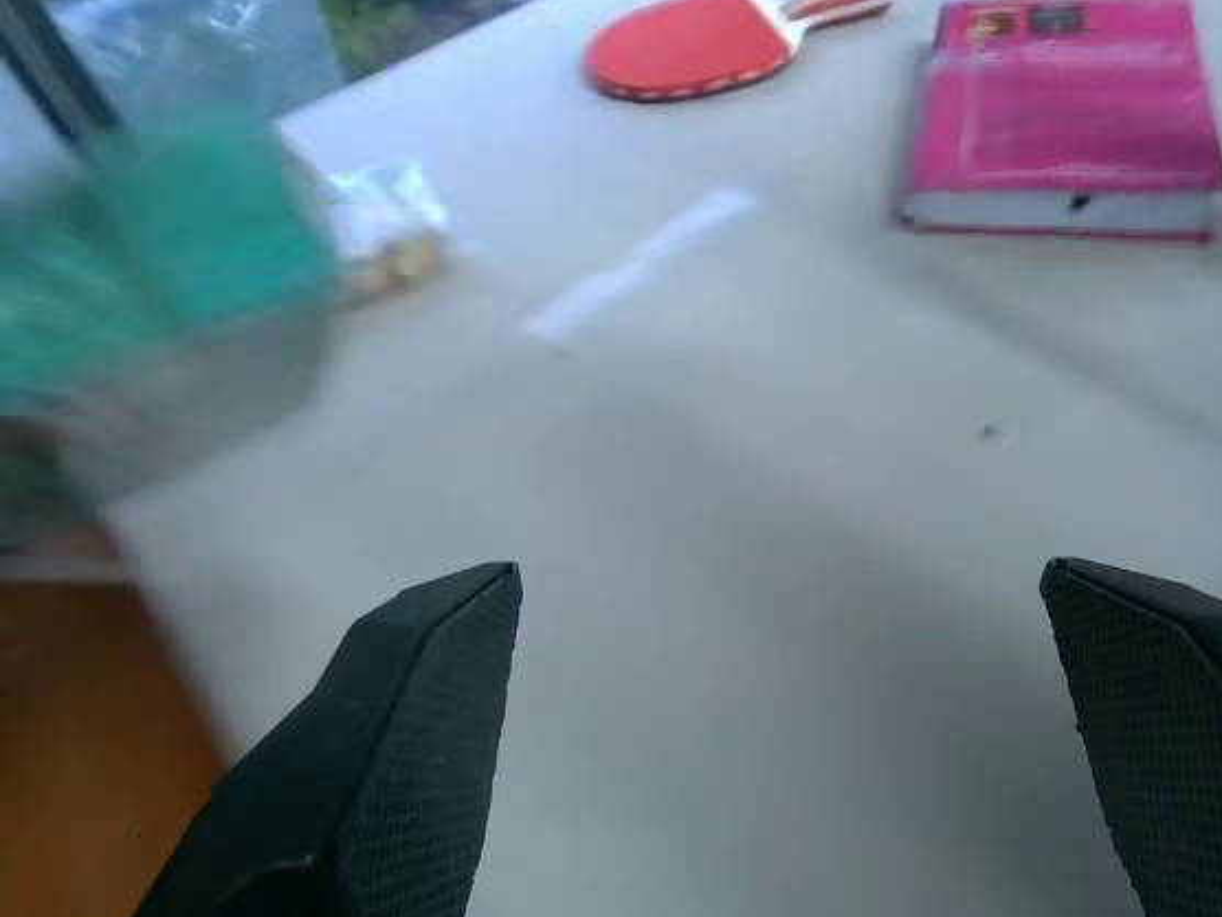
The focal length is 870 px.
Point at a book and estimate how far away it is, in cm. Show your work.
Position in the image: (1042, 113)
Edges: (918, 107), (1215, 117)
Size in pixels = √((1215 − 918)² + (117 − 107)²) = 297 px
Physical size ≈ 15.0 cm
Depth = focal length × physical size / size in pixels = 870 × 15.0 / 297 = 43.9 cm
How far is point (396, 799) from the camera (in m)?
0.06
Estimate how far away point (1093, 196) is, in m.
0.42
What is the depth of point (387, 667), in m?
0.07
